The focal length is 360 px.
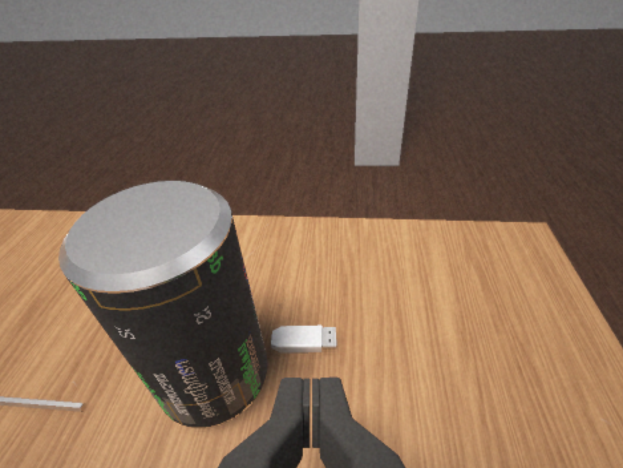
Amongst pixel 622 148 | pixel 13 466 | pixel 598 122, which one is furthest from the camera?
pixel 598 122

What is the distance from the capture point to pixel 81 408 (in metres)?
0.211

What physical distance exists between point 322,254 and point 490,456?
6.80 inches

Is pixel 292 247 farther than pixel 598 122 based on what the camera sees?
No

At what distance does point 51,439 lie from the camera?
0.202 metres

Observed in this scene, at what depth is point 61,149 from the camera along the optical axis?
2.150 metres

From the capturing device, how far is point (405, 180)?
5.666 ft

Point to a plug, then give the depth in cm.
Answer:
(303,339), 23.1 cm

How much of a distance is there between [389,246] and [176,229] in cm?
20.2

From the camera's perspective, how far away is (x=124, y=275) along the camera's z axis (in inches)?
4.88

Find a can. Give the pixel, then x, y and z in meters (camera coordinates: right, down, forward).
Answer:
[172, 297], at (-0.050, 0.023, 0.131)

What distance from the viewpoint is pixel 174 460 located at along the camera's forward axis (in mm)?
191

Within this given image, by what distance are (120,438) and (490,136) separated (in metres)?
2.234

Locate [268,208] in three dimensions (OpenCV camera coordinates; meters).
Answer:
(-0.189, -0.115, 1.613)

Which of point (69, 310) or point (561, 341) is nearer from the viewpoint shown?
point (561, 341)

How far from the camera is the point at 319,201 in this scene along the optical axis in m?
1.632

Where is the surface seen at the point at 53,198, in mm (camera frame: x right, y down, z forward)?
(-1232, -168, 1756)

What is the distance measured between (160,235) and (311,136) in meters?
2.071

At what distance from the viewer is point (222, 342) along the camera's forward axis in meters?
0.162
